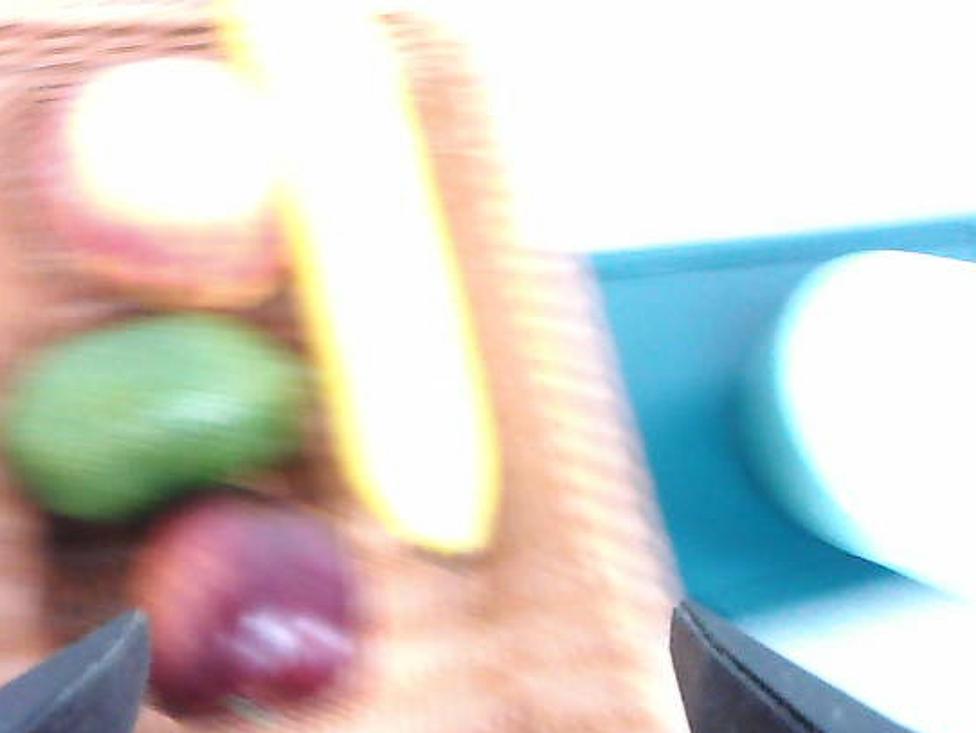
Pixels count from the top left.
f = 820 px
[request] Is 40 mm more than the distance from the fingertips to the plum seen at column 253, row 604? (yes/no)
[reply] no
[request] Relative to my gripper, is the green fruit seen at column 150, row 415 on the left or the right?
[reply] left
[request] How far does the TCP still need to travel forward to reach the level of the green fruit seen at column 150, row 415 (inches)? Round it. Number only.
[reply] 4
